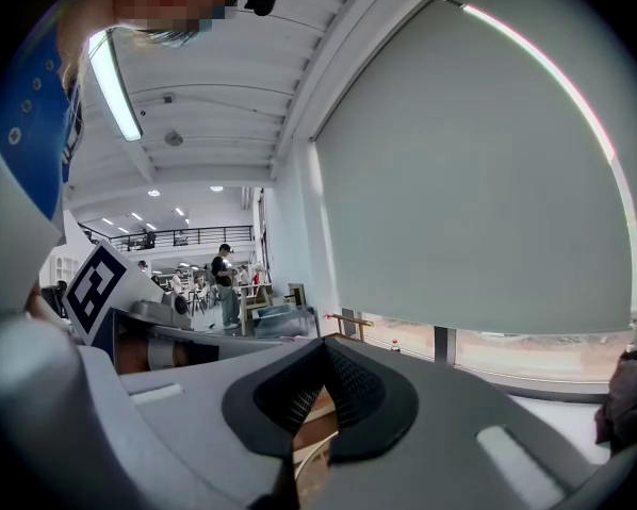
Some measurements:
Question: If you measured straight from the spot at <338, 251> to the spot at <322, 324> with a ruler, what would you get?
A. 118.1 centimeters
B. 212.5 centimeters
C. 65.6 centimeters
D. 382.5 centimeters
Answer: C

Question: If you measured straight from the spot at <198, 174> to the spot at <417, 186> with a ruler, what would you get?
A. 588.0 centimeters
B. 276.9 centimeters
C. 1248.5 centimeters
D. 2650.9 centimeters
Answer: B

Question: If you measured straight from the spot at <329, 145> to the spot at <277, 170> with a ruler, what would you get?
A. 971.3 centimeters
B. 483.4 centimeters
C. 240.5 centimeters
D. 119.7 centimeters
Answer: D

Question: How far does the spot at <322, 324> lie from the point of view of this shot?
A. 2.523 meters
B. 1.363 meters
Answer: B

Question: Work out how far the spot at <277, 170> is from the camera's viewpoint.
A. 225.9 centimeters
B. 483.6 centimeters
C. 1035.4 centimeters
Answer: A

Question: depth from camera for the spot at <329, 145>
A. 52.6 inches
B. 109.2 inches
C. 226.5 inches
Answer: A

